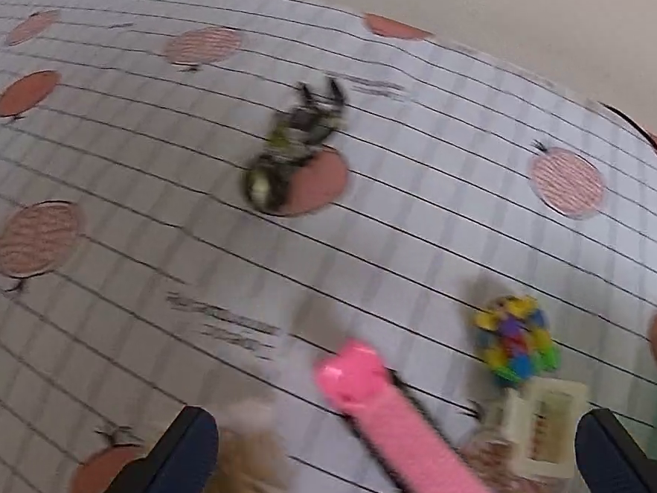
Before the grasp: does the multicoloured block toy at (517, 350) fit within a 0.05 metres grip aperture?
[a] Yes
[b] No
a
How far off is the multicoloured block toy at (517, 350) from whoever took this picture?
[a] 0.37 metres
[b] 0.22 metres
b
